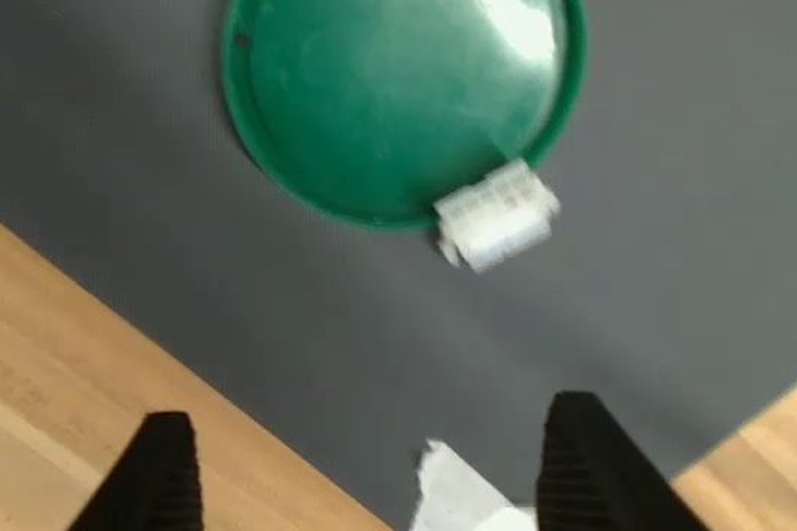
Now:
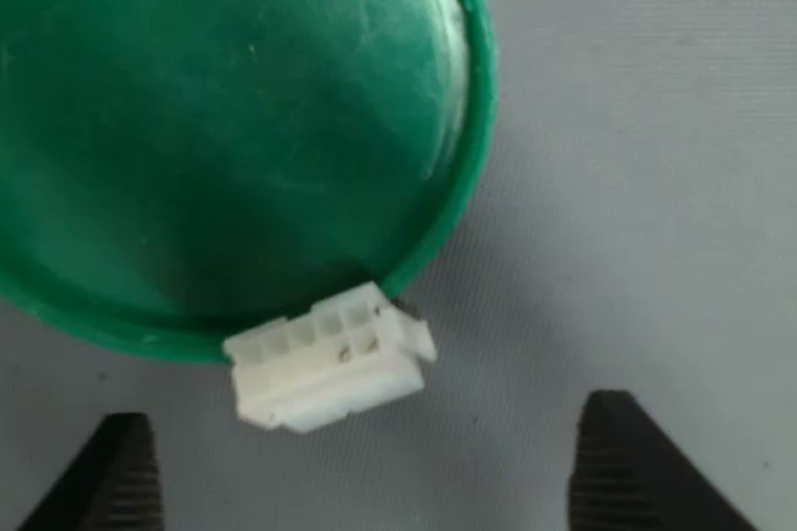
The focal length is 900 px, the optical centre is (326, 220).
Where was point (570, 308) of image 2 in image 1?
[632, 179]
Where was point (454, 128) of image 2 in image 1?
[561, 68]
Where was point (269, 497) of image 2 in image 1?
[448, 332]
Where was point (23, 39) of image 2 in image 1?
[314, 39]
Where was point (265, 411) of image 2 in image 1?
[468, 244]
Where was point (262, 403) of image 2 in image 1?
[467, 239]
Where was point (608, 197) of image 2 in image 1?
[650, 104]
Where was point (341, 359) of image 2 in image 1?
[511, 207]
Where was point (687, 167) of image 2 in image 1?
[695, 81]
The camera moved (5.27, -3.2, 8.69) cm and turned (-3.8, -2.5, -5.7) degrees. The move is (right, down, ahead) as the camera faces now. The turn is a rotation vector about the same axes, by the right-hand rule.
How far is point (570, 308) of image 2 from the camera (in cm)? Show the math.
Match in image 1: (632, 179)
Lens distortion: small
Without the rotation = (632, 179) rotated by (3.8, 2.5, 5.7) degrees = (683, 151)
Disparity in y = 151 - 308 = -157 px
Pixels from centre = 151 - 220 = -69 px
Depth = (focal length * move down - pixels from centre * move ahead) / disparity = (900 * (-3.2) - (-69) * 8.69) / (-157) = (-2880 - (-599.61)) / (-157) = -2280.39 / (-157) = 14.5 cm
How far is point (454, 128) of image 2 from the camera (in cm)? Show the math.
Match in image 1: (561, 68)
Lens distortion: small
Without the rotation = (561, 68) rotated by (3.8, 2.5, 5.7) degrees = (624, 30)
Disparity in x = 624 - 454 = 170 px
Pixels from centre = 624 - 326 = 298 px
Depth = (focal length * move right - pixels from centre * move ahead) / disparity = (900 * 5.27 - 298 * 8.69) / 170 = (4743 - 2589.62) / 170 = 2153.38 / 170 = 12.7 cm
